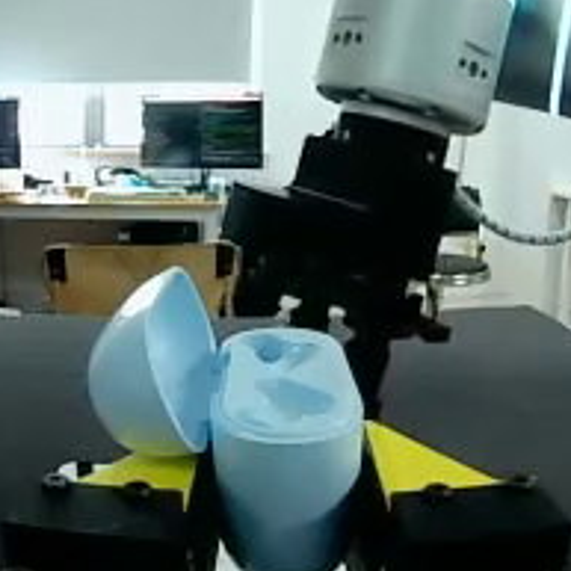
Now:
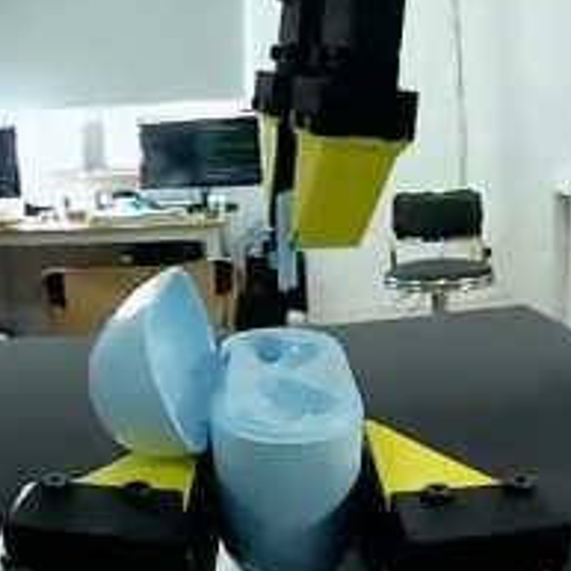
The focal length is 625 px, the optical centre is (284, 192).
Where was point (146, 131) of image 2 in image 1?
[149, 109]
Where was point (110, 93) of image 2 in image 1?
[114, 69]
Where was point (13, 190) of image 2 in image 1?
[13, 162]
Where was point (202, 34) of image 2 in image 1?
[209, 15]
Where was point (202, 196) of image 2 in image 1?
[202, 177]
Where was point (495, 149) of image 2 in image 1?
[495, 148]
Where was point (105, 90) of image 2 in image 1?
[109, 66]
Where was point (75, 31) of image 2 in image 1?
[83, 6]
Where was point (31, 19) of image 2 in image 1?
out of view
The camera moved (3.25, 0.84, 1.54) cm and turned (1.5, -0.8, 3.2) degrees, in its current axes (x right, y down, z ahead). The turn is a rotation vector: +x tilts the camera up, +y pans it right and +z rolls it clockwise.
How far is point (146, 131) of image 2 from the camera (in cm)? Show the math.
In image 1: (149, 109)
Lens distortion: small
With the camera's turn undone = (149, 109) rotated by (-1.5, 0.8, -3.2) degrees = (155, 133)
Parallax in x = 155 - 146 = 9 px, too small to triangulate
Estimated depth ≈ 269.0 cm
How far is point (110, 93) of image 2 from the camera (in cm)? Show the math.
In image 1: (114, 69)
Lens distortion: too large to triangulate
Estimated depth ≈ 288.1 cm
